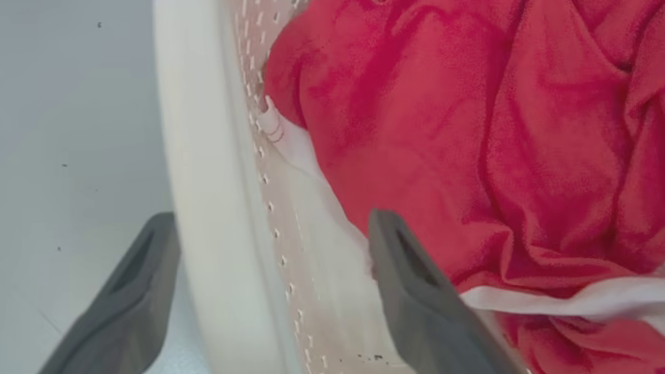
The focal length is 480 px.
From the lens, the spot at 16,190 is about 21.2 cm away.
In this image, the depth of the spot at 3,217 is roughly 21.1 cm.
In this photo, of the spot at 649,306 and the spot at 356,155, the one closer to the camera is the spot at 649,306.
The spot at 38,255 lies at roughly 21.5 cm from the camera.
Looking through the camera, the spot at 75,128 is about 21.7 cm away.
